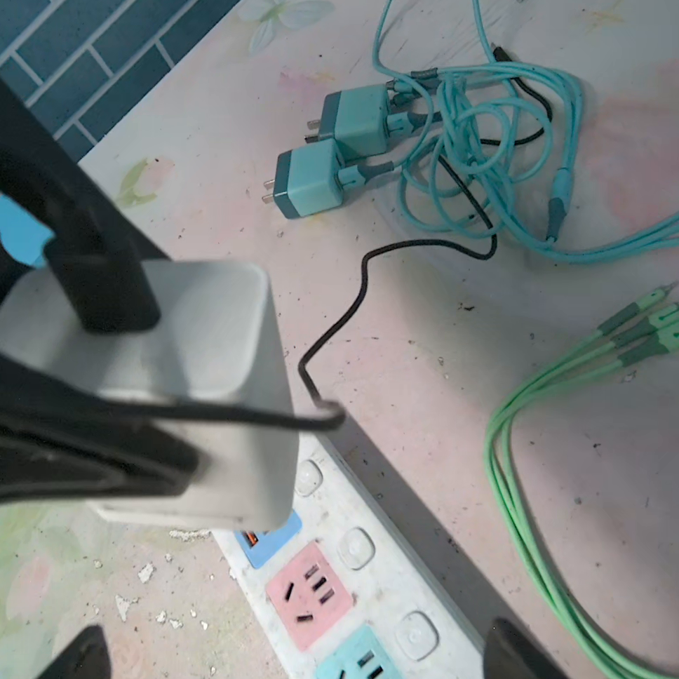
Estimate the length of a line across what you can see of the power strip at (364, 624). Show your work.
True size ≈ 7.9 cm
Opposite edges: (284, 667), (438, 585)
Apparent size = √((438 − 284)² + (667 − 585)²) = 174 px
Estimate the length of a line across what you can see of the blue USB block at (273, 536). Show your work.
True size ≈ 3.4 cm
Opposite edges: (244, 551), (302, 522)
Apparent size = √((302 − 244)² + (551 − 522)²) = 65 px
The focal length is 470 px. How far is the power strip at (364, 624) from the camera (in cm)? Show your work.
Distance from the camera = focal length × true size / apparent size = 470 × 7.9 / 174 = 21.3 cm
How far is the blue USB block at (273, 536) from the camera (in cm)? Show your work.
Distance from the camera = focal length × true size / apparent size = 470 × 3.4 / 65 = 24.6 cm
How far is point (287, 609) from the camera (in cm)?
22.8
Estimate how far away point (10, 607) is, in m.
0.34
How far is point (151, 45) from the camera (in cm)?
53.6
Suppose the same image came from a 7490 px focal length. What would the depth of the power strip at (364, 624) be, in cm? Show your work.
Distance from the camera = focal length × true size / apparent size = 7490 × 7.9 / 174 = 340.1 cm
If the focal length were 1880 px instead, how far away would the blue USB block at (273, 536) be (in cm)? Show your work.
Distance from the camera = focal length × true size / apparent size = 1880 × 3.4 / 65 = 98.3 cm
